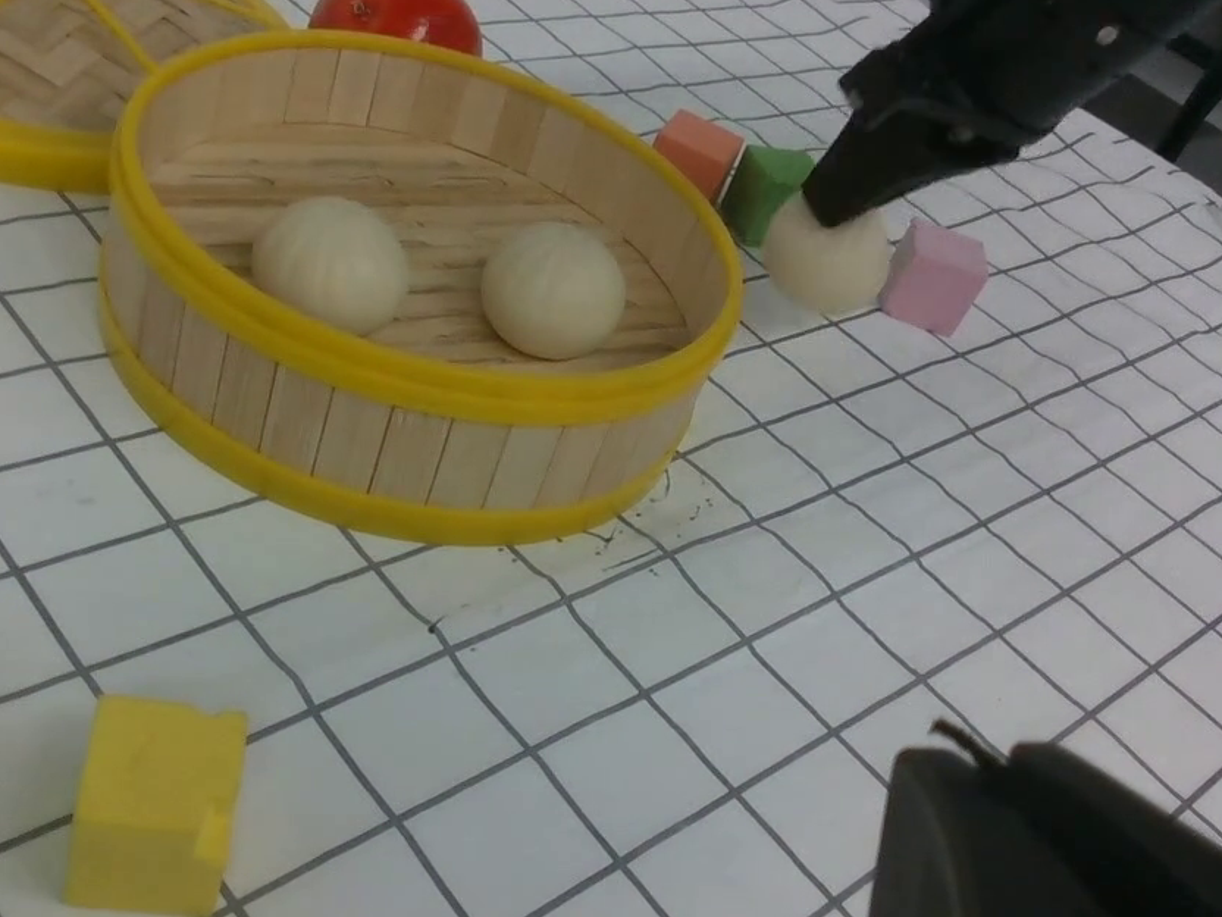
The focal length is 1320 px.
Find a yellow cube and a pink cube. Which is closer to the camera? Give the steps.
Yellow cube: pixel (153, 814), depth ≈ 29.0 cm
Pink cube: pixel (937, 271), depth ≈ 60.4 cm
Depths: 29.0 < 60.4
Answer: yellow cube
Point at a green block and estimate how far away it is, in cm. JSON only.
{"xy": [767, 178], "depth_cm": 60.9}
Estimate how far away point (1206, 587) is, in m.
0.533
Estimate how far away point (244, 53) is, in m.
0.498
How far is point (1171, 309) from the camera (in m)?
0.728
